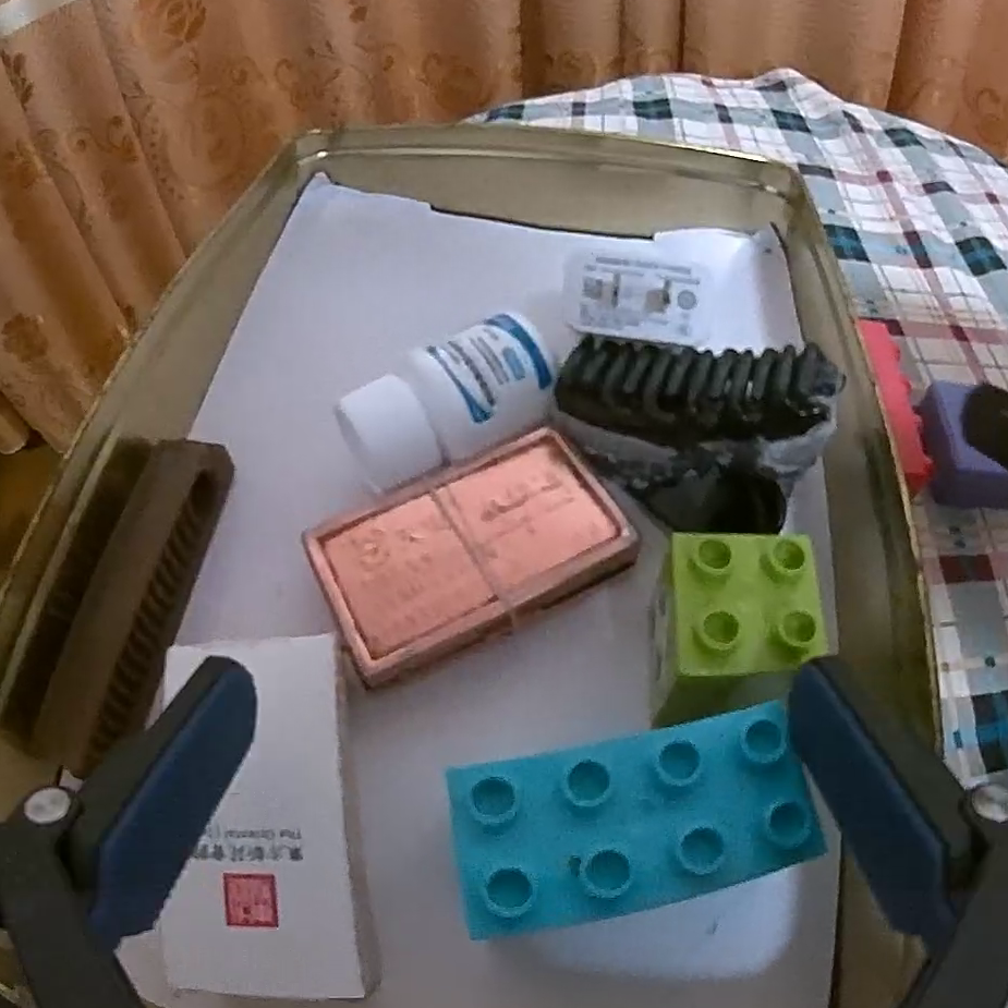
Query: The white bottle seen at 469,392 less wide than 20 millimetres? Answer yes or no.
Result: No
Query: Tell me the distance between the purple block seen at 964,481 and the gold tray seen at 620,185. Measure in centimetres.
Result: 16.5 centimetres
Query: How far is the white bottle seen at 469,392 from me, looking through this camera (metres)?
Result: 0.164 metres
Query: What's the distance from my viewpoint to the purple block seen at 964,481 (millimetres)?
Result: 176 millimetres
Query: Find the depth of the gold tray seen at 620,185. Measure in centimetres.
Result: 23.8 centimetres
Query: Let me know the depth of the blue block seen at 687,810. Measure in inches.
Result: 3.9 inches
